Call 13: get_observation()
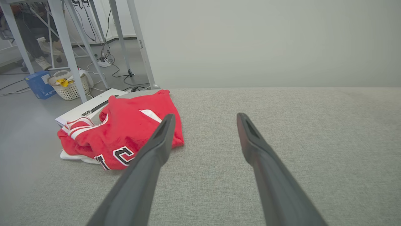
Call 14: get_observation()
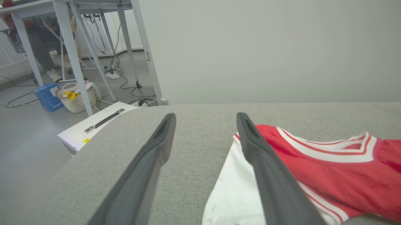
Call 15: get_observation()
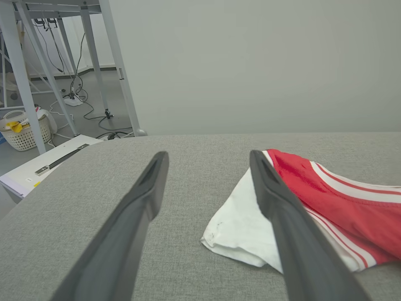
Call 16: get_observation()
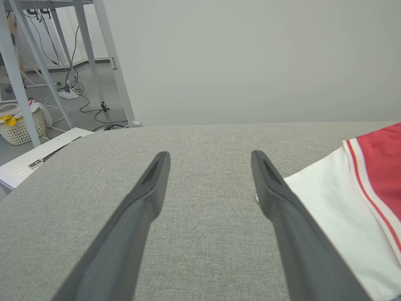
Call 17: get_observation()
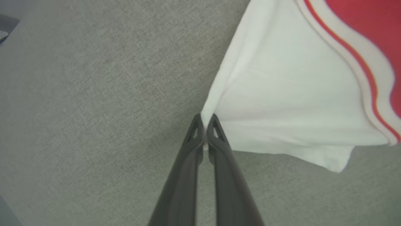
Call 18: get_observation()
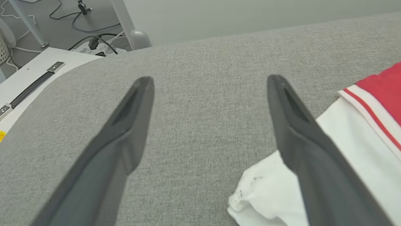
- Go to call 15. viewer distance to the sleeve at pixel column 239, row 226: 21.6 cm
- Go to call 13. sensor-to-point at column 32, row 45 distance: 142.8 cm
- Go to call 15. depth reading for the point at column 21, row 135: 97.8 cm
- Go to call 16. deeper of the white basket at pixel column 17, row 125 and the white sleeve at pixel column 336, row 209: The white basket
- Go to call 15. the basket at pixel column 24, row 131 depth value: 97.2 cm
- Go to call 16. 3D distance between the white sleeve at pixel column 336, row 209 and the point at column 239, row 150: 14.0 cm
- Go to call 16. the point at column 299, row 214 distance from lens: 7.1 cm
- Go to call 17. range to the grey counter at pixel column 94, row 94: 13.2 cm
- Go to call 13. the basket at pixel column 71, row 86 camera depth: 100.1 cm
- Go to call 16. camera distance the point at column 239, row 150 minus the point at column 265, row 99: -27.9 cm
